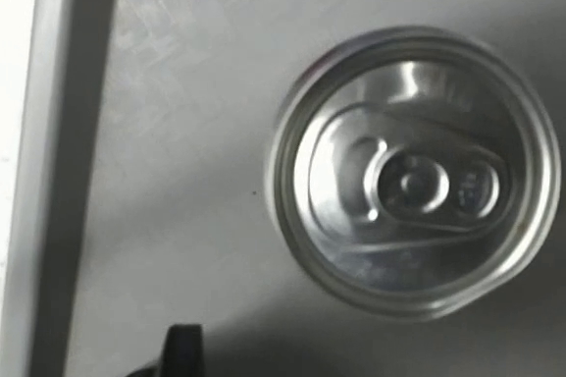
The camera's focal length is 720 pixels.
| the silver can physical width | 0.054 metres |
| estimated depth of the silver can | 0.134 metres |
